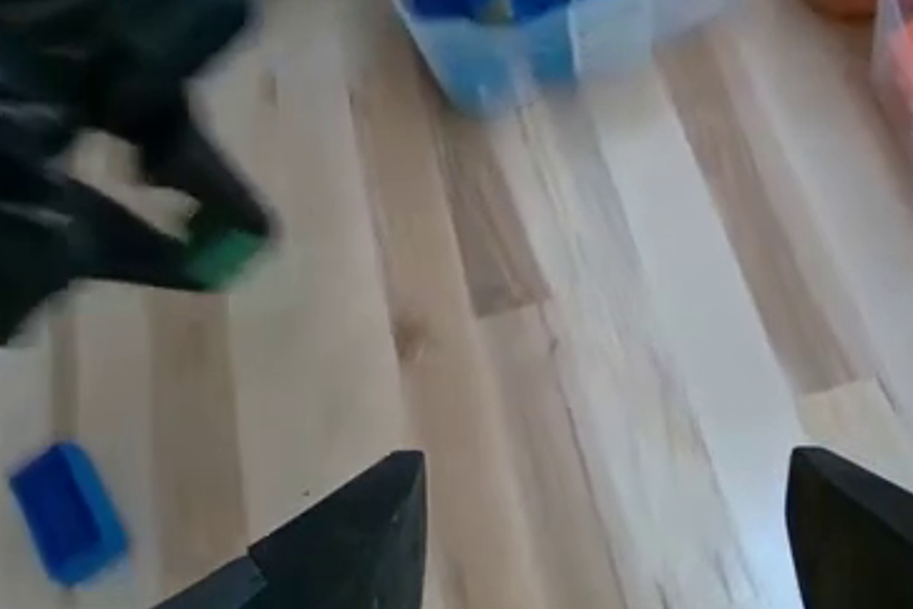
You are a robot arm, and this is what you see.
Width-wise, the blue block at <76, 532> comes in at 0.037 m.
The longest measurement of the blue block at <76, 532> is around 0.065 m.
